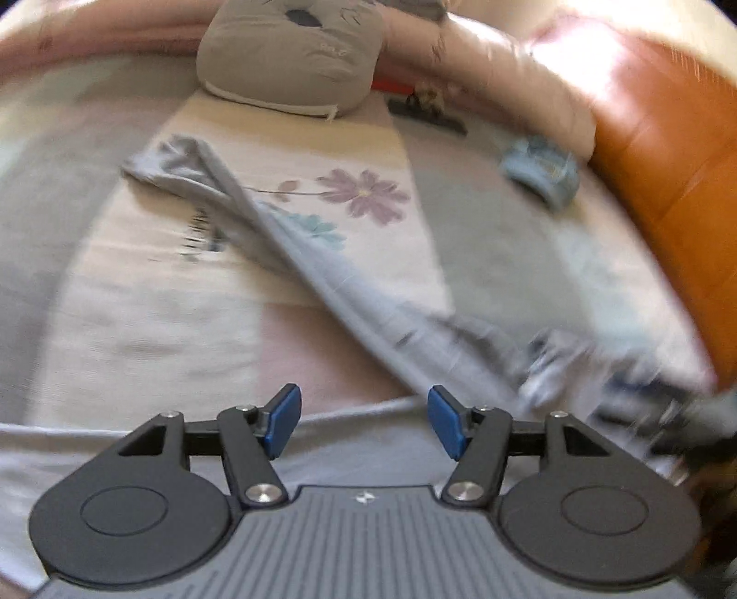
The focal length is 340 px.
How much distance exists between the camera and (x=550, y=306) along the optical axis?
377mm

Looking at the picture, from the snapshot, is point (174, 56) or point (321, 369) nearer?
point (321, 369)

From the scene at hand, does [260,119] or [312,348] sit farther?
[260,119]

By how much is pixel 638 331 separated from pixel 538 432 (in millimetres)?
525

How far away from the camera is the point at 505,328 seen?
328 mm

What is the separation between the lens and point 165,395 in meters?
0.195

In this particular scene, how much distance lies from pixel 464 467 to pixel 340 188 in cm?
35.8

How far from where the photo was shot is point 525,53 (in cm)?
67.4

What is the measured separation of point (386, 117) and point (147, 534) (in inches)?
24.69

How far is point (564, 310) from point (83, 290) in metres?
0.513

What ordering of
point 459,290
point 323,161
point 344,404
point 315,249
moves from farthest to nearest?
point 323,161 → point 459,290 → point 315,249 → point 344,404

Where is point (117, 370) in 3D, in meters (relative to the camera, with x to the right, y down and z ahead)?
(-0.171, 0.041, 0.190)

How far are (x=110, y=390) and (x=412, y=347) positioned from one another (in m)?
0.231

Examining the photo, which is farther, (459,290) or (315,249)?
(459,290)

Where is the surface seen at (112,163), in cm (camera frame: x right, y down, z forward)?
(-29.0, -16.9, 28.8)

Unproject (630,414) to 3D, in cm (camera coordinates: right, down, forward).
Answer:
(32.1, 12.5, 30.8)

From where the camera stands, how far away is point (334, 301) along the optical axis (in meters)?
0.271

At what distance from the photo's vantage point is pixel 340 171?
0.398m

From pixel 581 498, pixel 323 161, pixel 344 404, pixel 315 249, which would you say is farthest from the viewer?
pixel 323 161

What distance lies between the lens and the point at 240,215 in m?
0.298

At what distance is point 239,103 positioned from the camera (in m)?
0.429

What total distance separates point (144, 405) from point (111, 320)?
0.244ft

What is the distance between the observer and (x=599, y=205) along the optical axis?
0.694 m
